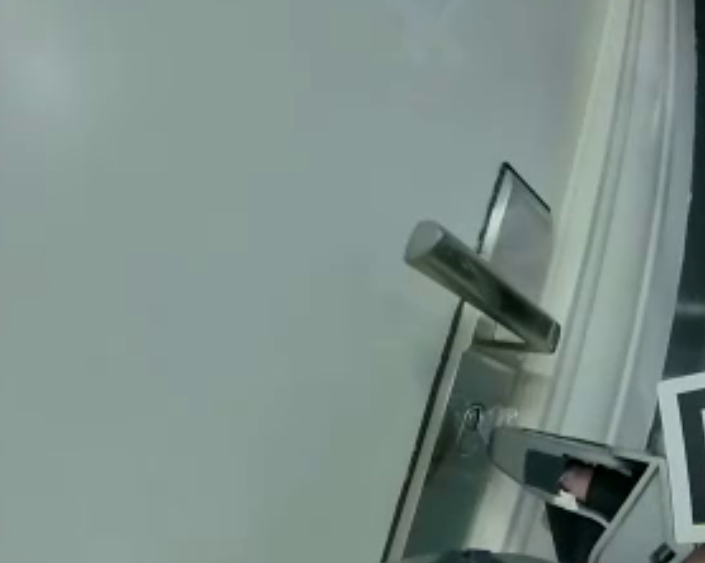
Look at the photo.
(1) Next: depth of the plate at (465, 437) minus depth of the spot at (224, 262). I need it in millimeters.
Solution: 53 mm.
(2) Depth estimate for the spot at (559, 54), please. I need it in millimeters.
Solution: 340 mm.
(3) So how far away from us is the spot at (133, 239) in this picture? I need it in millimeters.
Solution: 174 mm.
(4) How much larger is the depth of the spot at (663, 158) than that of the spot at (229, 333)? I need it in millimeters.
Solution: 164 mm.
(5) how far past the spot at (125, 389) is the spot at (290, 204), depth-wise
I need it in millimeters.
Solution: 43 mm.
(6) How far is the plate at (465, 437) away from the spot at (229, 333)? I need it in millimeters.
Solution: 171 mm.
